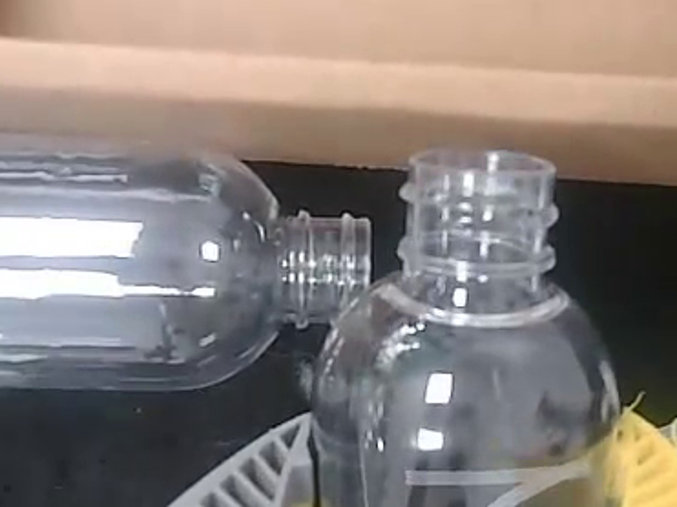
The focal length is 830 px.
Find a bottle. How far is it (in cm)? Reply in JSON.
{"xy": [466, 380], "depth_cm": 10.5}
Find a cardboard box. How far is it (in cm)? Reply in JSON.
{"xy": [628, 39], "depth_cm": 17.1}
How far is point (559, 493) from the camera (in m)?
0.108
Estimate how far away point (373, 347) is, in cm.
10.9
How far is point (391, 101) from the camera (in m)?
0.114
